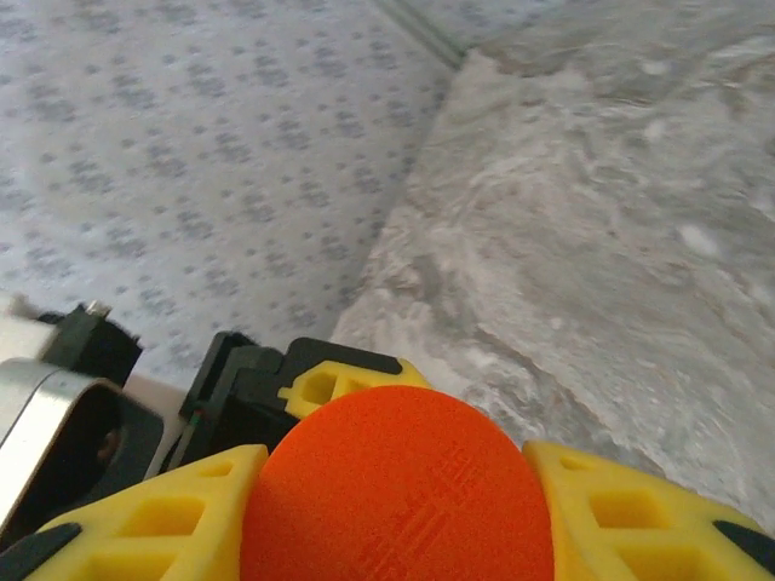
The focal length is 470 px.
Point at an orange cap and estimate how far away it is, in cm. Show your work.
Position in the image: (396, 484)
Edge pixels: (256, 483), (539, 483)
Apparent span = 539 - 256 = 283 px
Physical span ≈ 4.4 cm
Distance = focal length * physical span / apparent span = 470 * 4.4 / 283 = 7.3 cm
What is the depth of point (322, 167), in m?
0.698
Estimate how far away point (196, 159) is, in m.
0.621
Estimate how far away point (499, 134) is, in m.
0.546
